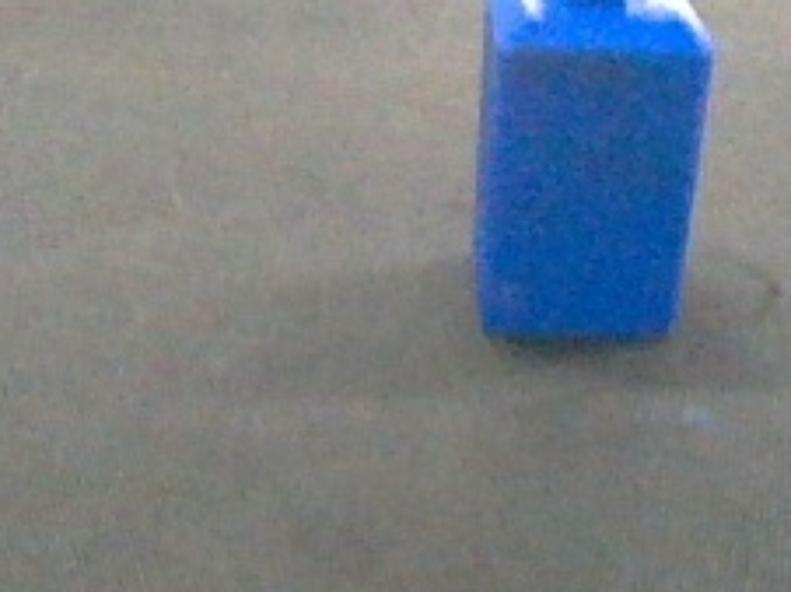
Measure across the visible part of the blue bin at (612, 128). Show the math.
Physical span ~ 4.8 cm
Endpoints: (480, 120), (700, 134)
Span in the image = sqrt((700 - 480)**2 + (134 - 120)**2) = 220 px
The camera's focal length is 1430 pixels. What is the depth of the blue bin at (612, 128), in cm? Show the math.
Depth = focal length * physical span / span in the image = 1430 * 4.8 / 220 = 31.2 cm
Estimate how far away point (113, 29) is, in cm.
55.7
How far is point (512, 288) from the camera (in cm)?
32.8
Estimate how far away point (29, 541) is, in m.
0.27
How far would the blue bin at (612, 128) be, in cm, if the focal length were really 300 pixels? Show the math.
Depth = focal length * physical span / span in the image = 300 * 4.8 / 220 = 6.5 cm
